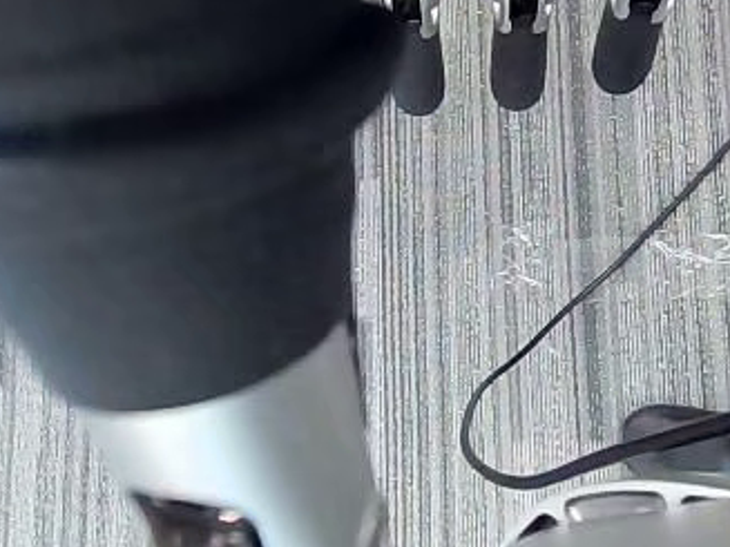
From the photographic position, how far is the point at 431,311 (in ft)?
2.115

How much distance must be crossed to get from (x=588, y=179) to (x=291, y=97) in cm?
60.4

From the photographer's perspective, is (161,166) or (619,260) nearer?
(161,166)

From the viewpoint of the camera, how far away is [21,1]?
0.130 feet

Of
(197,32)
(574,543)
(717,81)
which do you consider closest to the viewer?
(197,32)

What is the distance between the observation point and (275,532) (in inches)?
2.65

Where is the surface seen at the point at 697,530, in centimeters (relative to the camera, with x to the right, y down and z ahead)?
(6.2, 4.8, 12.2)

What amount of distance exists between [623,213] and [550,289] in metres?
0.097

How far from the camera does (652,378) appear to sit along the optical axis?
1.887 ft

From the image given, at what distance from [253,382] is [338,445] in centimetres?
1.4

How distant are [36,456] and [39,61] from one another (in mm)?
823

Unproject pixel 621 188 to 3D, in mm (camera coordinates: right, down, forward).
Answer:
(236, -78, 597)

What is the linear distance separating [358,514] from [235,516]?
0.043 ft

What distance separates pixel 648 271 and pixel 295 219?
597mm

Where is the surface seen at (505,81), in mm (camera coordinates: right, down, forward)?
(49, -67, 229)

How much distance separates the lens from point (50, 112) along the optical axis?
4.2cm

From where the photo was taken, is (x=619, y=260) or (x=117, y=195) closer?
(x=117, y=195)

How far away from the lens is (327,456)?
0.210 ft

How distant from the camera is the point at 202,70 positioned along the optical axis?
42 millimetres

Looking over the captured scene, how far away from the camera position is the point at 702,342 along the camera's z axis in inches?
22.31

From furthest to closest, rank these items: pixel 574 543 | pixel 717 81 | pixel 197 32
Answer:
pixel 717 81 > pixel 574 543 > pixel 197 32

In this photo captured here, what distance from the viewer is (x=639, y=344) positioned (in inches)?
22.96

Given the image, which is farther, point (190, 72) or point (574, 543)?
point (574, 543)
